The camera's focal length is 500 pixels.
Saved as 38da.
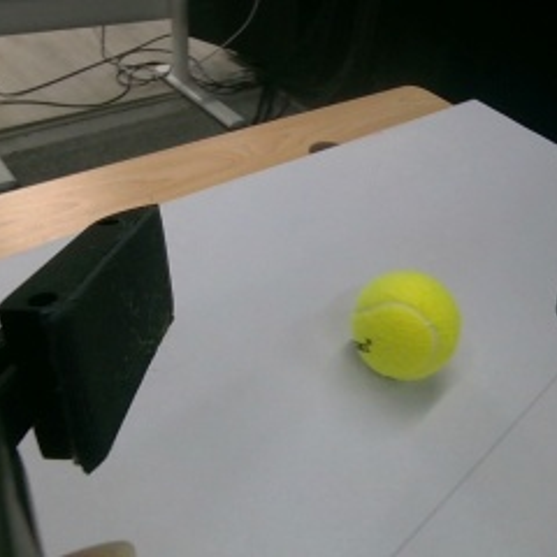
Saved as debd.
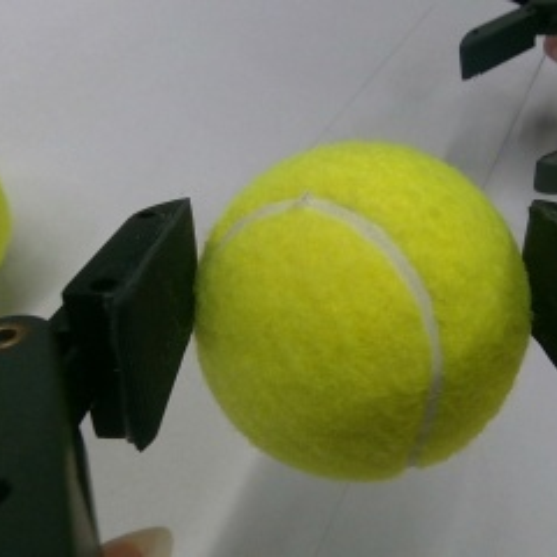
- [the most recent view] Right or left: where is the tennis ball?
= right
